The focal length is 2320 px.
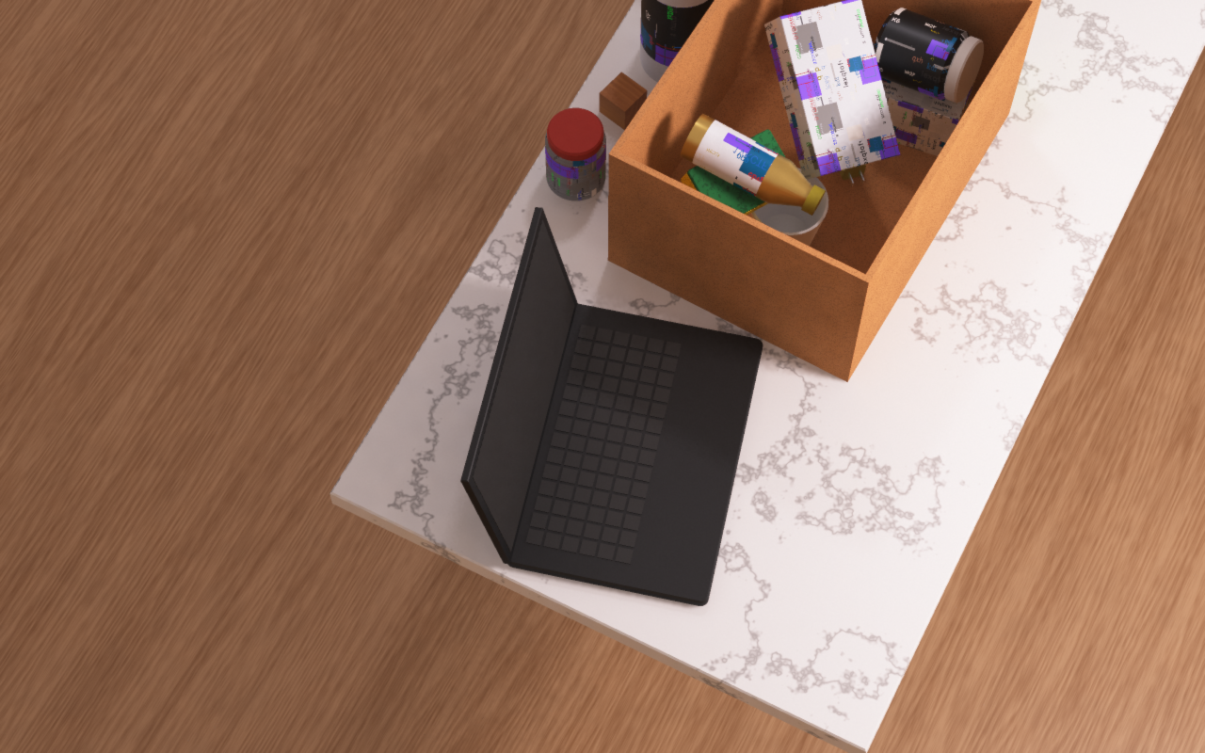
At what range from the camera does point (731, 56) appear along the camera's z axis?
2619mm

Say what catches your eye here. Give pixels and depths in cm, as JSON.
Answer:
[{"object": "jar", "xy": [575, 154], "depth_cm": 252.6}, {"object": "bottle", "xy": [749, 166], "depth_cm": 243.7}]

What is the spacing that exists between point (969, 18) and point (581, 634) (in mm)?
979

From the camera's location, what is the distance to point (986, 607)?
10.027 feet

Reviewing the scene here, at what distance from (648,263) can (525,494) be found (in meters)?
0.298

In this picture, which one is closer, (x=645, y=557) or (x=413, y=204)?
(x=645, y=557)

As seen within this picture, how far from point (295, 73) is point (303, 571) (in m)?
0.795

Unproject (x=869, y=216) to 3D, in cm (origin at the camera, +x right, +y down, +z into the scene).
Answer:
(29.9, -17.9, 260.1)

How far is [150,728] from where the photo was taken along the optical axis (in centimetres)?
298.0

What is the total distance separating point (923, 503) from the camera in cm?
244.6

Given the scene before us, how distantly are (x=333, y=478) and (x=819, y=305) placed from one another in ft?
3.164

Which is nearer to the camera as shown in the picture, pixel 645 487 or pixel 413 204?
pixel 645 487

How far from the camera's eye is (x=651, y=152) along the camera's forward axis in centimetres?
250.3

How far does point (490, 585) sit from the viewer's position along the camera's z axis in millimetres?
3069

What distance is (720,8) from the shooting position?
8.136 ft

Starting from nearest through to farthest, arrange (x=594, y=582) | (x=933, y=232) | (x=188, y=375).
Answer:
(x=594, y=582) < (x=933, y=232) < (x=188, y=375)

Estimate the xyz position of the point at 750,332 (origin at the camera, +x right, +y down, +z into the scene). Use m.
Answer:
(0.162, -0.048, 2.536)

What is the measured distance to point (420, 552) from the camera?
3.091 meters
